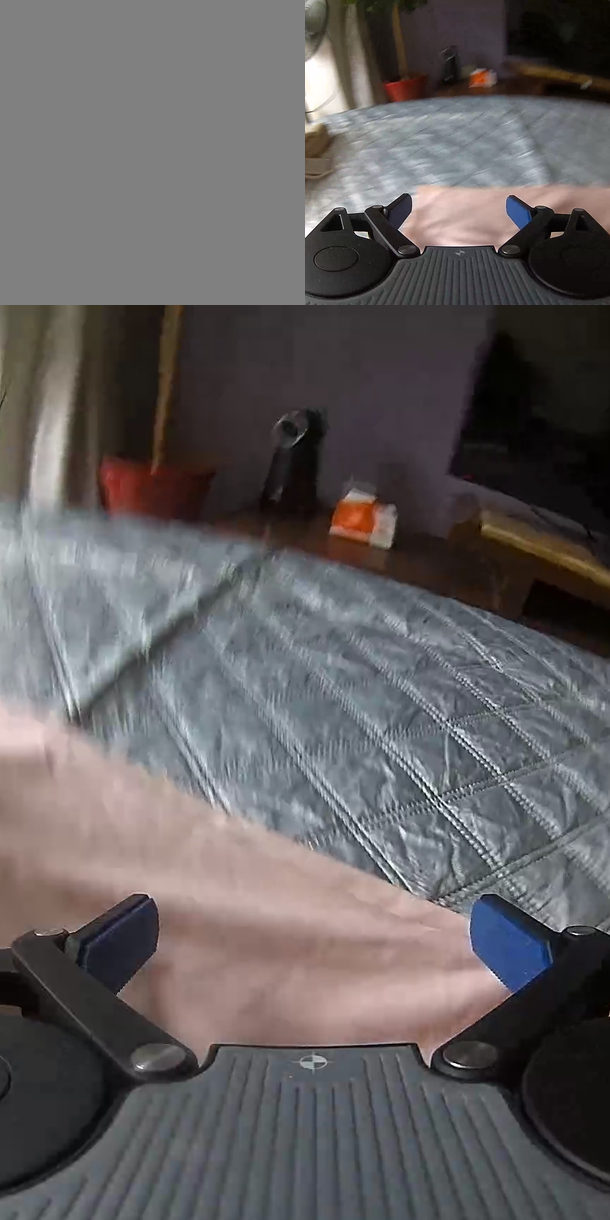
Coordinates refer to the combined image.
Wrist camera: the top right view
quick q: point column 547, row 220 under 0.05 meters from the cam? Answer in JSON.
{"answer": false}
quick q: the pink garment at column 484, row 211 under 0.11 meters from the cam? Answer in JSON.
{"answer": false}
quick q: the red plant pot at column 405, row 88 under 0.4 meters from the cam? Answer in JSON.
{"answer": false}
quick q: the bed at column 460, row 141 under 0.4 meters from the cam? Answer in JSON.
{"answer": true}
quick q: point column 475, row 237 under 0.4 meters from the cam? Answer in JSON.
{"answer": true}
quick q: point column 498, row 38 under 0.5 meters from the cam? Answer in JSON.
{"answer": false}
